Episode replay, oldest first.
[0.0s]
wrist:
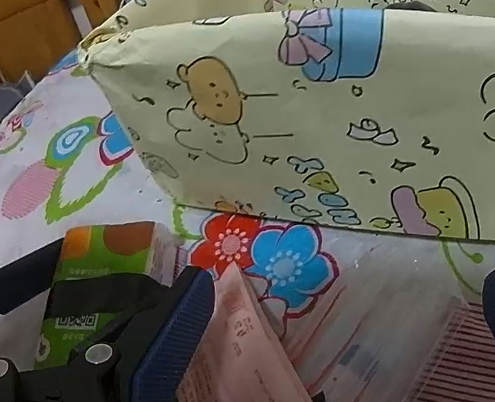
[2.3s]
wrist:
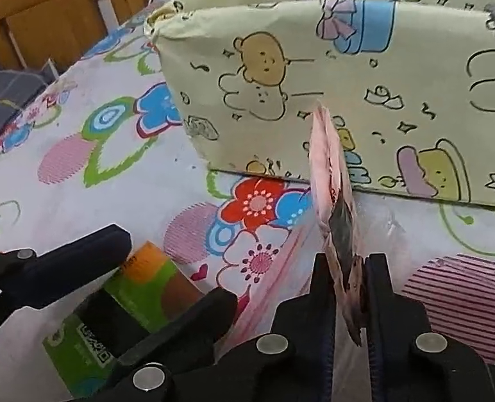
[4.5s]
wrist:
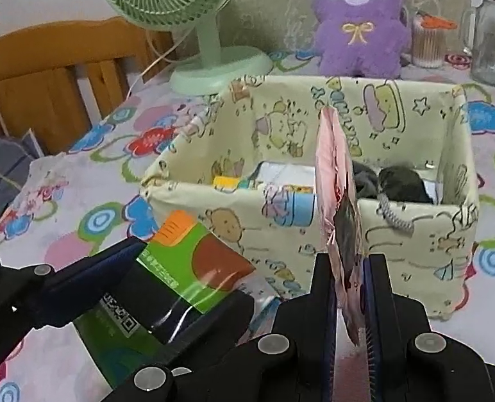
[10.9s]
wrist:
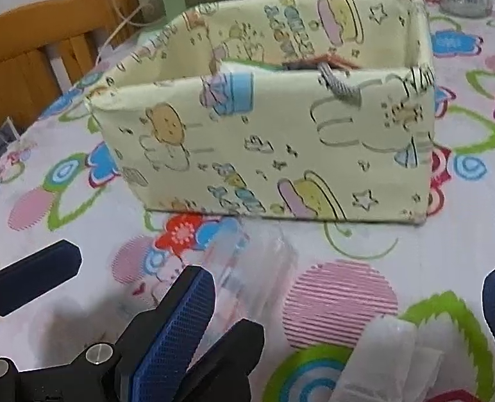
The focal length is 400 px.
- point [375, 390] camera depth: 139mm
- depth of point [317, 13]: 281mm
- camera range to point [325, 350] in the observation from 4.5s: 80mm
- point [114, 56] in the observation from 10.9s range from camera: 608mm
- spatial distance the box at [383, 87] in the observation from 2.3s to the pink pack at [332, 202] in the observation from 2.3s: 62mm
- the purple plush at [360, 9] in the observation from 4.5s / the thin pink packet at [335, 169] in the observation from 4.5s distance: 474mm
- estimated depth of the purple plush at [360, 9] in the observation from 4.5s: 486mm
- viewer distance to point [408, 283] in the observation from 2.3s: 153mm
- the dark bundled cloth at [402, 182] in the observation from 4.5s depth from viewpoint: 275mm
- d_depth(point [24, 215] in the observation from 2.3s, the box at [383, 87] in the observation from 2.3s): 125mm
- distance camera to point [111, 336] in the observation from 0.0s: 91mm
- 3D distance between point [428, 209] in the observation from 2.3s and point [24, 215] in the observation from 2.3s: 267mm
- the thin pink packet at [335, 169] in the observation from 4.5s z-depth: 108mm
